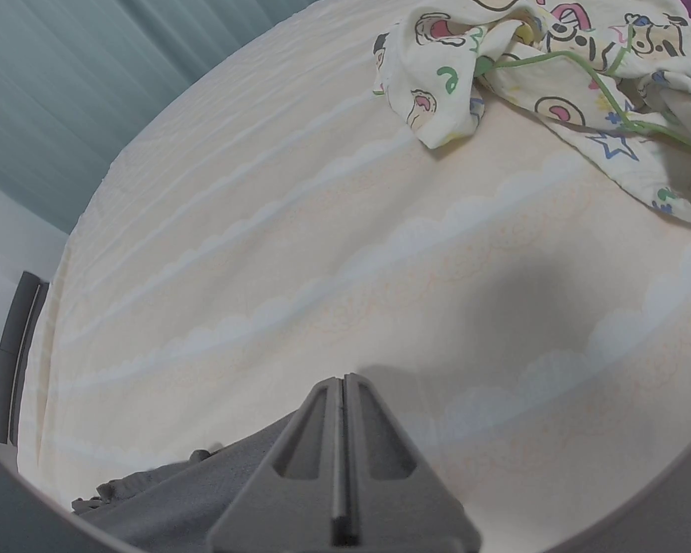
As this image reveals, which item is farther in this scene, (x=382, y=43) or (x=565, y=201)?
(x=382, y=43)

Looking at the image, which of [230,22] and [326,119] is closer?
[326,119]

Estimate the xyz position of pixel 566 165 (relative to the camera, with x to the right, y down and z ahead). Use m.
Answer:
(0.111, -0.052, 0.097)

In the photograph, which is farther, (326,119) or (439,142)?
(326,119)

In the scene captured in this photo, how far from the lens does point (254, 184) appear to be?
0.197 meters

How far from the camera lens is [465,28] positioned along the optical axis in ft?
0.320

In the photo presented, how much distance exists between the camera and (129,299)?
0.219 metres

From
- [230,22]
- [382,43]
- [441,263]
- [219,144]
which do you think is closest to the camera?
[441,263]

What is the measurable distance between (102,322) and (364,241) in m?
0.326

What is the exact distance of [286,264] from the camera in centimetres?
14.6

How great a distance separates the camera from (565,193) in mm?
94

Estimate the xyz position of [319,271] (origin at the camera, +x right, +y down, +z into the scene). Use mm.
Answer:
(-14, -2, 135)

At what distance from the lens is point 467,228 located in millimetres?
110

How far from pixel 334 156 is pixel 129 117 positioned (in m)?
1.601

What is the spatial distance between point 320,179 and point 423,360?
0.127m

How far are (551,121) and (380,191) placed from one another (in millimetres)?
106

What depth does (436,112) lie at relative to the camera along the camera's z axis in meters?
0.116

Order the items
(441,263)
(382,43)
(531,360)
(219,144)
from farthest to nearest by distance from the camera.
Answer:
(219,144)
(382,43)
(441,263)
(531,360)

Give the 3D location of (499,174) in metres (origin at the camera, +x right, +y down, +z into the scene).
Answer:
(0.078, -0.049, 0.112)

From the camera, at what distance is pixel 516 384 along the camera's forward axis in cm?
8.1

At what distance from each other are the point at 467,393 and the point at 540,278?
2.08 inches

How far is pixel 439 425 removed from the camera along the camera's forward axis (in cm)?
8.7
